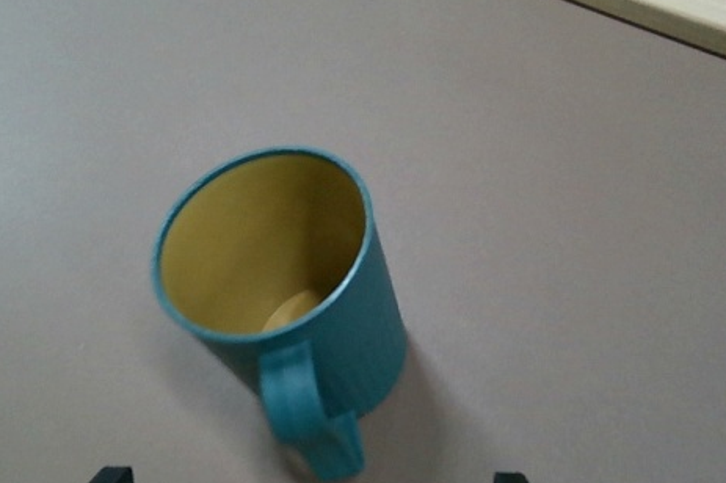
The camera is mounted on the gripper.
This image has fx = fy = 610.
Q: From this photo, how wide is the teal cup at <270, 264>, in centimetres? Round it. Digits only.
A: 7
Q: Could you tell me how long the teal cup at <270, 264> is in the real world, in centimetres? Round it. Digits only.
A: 12
